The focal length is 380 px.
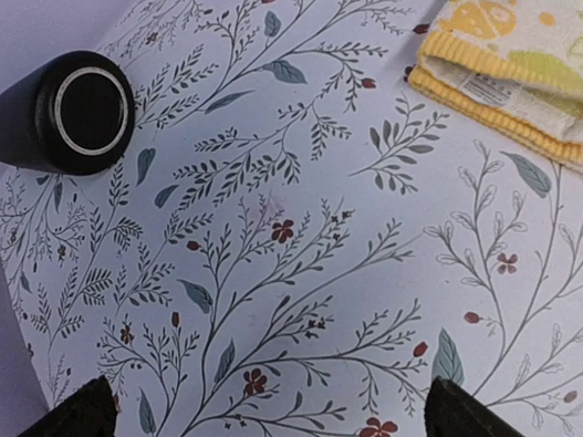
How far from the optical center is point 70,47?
0.360 metres

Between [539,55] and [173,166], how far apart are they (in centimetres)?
25.5

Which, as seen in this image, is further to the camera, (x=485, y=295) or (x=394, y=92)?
(x=394, y=92)

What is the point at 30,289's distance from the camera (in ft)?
0.992

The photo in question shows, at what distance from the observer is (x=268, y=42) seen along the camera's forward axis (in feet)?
0.870

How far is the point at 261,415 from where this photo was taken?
0.647 ft

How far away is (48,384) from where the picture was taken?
0.872ft

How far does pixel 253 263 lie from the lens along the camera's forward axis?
8.80 inches

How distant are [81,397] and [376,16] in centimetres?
27.1

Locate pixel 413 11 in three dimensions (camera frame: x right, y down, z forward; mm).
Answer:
(86, -143, 227)

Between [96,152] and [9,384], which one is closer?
[96,152]

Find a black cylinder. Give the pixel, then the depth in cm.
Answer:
(61,114), 22.3 cm

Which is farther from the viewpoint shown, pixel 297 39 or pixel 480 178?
pixel 297 39

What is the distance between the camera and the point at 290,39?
0.258 meters

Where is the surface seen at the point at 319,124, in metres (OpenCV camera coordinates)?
(0.018, -0.059, 0.232)

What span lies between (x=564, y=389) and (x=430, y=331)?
8.1cm

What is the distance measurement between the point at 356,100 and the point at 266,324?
0.481 ft

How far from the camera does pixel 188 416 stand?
0.213 m
